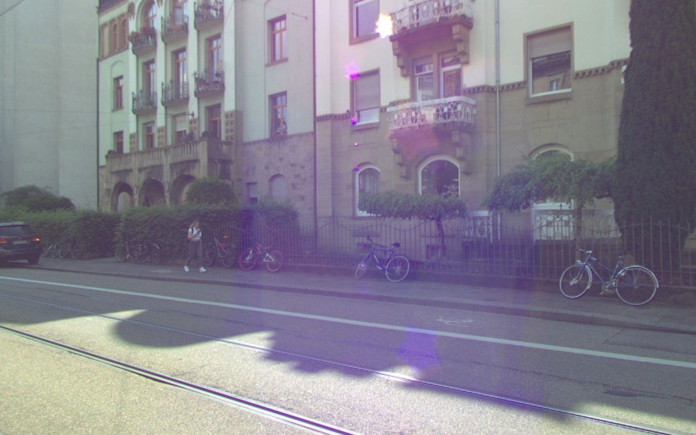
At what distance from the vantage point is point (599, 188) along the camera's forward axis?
1118cm

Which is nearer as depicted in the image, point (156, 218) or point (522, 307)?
point (522, 307)

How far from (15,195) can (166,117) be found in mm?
20272

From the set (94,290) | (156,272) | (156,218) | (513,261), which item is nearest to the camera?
(94,290)

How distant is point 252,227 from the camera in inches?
794

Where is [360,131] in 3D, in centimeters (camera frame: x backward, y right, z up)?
(-2173, 52, 334)

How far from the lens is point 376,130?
21.2m

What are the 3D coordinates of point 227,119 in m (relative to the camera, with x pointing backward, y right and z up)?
(-26.37, -5.90, 4.62)

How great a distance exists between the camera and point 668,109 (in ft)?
32.5

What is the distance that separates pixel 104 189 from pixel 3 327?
2957 cm

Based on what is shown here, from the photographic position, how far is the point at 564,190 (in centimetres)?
1124

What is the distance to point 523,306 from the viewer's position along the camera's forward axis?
9456 millimetres

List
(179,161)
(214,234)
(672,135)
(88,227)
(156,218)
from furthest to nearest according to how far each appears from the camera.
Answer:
(179,161) → (88,227) → (156,218) → (214,234) → (672,135)

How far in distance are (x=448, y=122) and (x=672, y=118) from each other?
8.42m

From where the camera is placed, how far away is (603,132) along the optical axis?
15845 millimetres

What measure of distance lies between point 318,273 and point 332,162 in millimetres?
8523

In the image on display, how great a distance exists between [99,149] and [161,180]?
36.8 ft

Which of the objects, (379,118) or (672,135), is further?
(379,118)

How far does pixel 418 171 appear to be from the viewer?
19.8 meters

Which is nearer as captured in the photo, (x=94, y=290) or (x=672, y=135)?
(x=672, y=135)

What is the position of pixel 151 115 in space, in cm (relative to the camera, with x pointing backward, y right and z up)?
(-3109, -1125, 569)

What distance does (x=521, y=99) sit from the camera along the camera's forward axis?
17432 millimetres

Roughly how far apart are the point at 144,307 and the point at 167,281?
5140 mm
